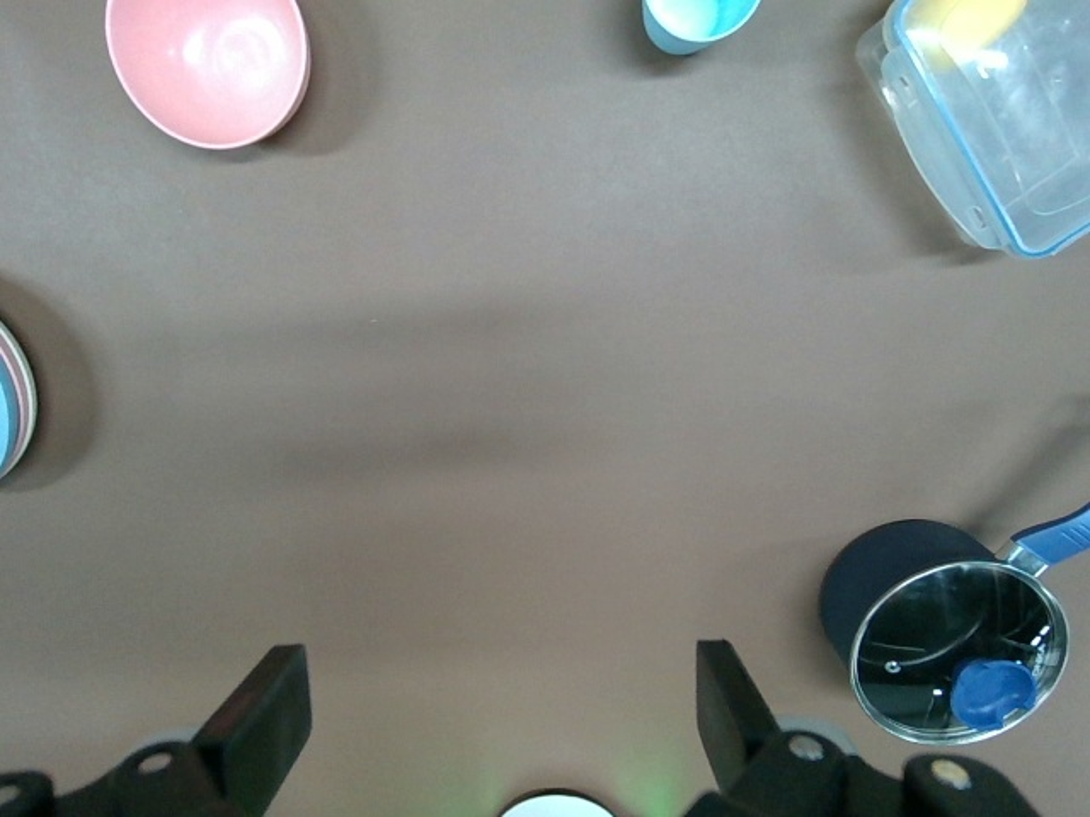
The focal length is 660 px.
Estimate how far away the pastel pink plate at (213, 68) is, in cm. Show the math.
Actual span ≈ 13.5 cm
Edge pixels: (118, 74), (307, 74)
Span in pixels = 307 − 118 = 189 px
Depth = focal length × actual span ÷ span in pixels = 660 × 13.5 ÷ 189 = 47.1 cm
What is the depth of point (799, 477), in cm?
58.1
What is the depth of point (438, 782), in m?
0.673
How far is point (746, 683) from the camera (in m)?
0.127
